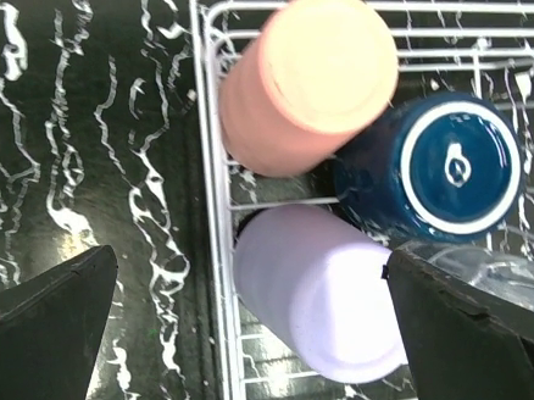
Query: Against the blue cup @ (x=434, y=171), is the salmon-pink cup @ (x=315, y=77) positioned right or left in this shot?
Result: Left
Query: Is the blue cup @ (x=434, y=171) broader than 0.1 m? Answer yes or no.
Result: No
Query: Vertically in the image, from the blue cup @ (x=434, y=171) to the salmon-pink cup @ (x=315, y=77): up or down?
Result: Up
